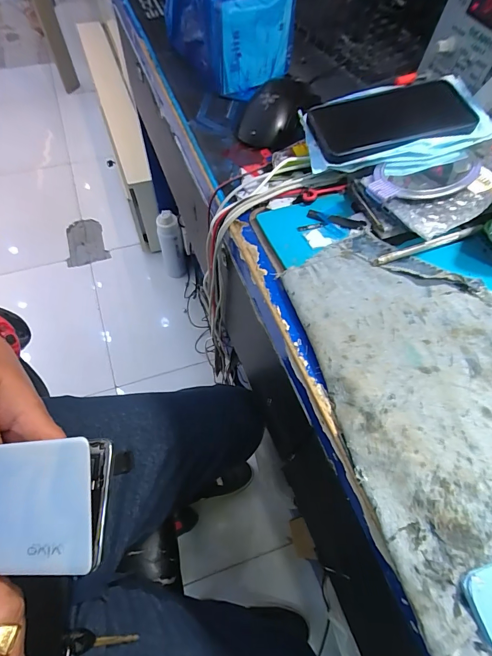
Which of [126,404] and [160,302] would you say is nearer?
[126,404]

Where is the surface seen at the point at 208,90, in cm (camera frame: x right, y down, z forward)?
(-5.4, -33.2, 53.1)

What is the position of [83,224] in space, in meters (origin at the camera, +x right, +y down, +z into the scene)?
(-0.719, -0.441, 1.556)

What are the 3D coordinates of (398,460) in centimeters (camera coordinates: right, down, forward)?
(11.1, 9.7, 24.6)

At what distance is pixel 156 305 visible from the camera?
4.728 feet

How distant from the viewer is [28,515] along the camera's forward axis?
18.6 centimetres

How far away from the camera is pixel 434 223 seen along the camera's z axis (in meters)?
0.338

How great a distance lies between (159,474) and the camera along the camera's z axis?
44.2 centimetres

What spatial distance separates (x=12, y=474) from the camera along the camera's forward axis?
0.196 m

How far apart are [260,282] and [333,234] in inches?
3.67

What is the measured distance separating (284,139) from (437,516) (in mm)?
436

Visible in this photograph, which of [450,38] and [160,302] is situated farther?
[160,302]

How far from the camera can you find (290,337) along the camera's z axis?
12.38 inches

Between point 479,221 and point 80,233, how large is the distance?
1525mm

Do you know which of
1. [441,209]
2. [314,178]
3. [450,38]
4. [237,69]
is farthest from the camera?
[237,69]

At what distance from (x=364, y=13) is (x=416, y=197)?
0.436 m

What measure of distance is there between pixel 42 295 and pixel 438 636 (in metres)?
1.562

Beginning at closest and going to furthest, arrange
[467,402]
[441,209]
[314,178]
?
[467,402] < [441,209] < [314,178]

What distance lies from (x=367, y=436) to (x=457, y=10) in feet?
1.604

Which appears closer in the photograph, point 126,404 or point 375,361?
point 375,361

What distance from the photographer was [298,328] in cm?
31.7

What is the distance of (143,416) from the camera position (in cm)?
47.8

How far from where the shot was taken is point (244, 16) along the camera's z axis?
0.458m
